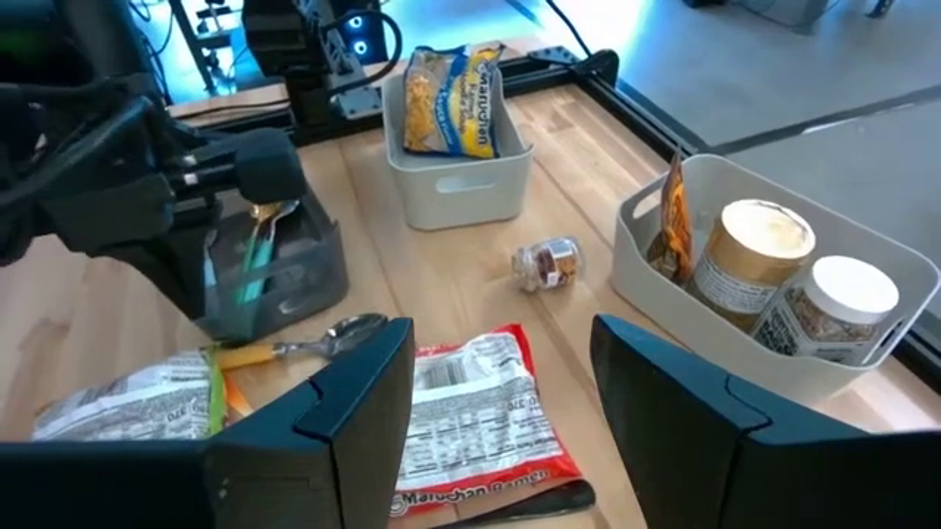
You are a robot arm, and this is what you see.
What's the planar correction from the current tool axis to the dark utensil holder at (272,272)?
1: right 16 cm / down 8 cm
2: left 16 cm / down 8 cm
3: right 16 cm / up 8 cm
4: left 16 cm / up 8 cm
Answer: 2
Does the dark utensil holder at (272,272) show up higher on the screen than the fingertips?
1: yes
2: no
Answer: 1
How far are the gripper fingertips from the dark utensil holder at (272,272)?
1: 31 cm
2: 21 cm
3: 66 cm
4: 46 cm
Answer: 1
